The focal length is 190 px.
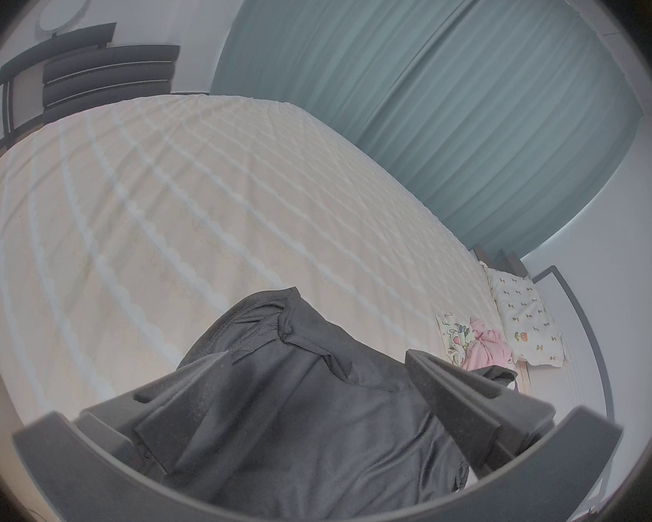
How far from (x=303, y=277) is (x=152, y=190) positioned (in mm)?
280

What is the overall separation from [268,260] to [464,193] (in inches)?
59.88

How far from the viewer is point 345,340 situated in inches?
9.63

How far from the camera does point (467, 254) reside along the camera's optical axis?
1.005m

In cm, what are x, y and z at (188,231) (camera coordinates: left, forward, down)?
(18.9, 22.2, -4.1)

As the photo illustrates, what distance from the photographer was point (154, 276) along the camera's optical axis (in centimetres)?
16.9

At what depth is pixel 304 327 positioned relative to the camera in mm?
227

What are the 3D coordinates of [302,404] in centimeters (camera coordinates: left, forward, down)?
(2.4, 17.7, 15.8)

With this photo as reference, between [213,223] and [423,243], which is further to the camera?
[423,243]

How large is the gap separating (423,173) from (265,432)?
5.142 ft

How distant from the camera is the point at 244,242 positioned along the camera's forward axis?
26.3cm

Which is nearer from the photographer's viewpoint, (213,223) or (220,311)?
(220,311)

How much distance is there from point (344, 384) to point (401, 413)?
0.107 metres

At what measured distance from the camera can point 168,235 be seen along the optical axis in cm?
20.2

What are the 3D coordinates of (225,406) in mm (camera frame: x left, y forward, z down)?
(93, 138, 138)

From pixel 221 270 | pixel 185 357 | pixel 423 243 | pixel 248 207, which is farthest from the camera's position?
pixel 423 243

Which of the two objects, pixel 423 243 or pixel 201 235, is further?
pixel 423 243

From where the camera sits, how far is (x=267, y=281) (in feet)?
0.818

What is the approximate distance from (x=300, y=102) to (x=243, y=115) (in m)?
1.056

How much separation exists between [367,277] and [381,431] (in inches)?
10.05

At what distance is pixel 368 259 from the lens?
0.399 meters

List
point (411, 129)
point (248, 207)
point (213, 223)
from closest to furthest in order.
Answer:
point (213, 223), point (248, 207), point (411, 129)

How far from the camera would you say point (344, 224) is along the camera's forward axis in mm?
429
